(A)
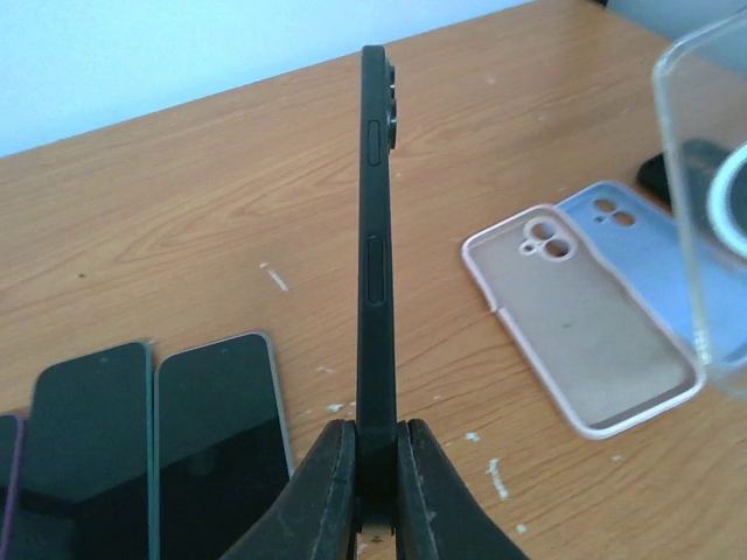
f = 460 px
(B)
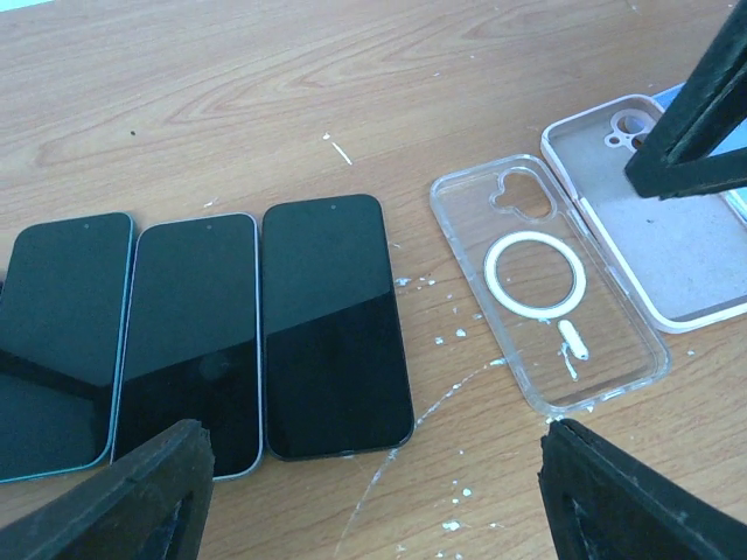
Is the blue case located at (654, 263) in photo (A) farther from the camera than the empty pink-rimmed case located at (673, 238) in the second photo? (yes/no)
Yes
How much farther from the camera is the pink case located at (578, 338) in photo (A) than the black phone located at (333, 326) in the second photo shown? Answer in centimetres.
3.6 cm
